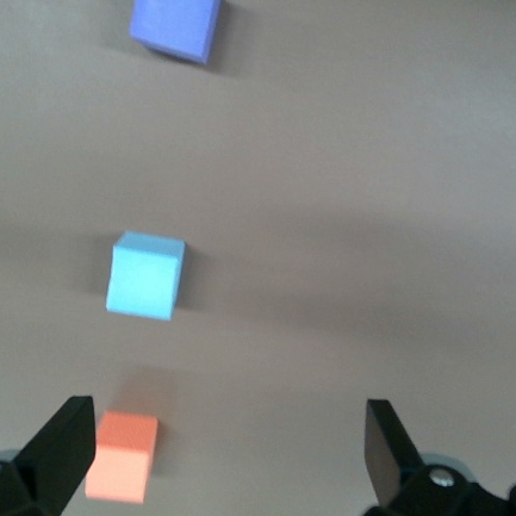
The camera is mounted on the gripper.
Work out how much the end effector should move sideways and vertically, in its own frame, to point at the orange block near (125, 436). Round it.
0.14 m to the left, then 0.19 m down
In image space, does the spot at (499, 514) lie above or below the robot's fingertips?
below
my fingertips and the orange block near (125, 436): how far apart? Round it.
0.39 m
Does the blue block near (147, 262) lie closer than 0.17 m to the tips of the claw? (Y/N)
N
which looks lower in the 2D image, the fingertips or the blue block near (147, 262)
the fingertips
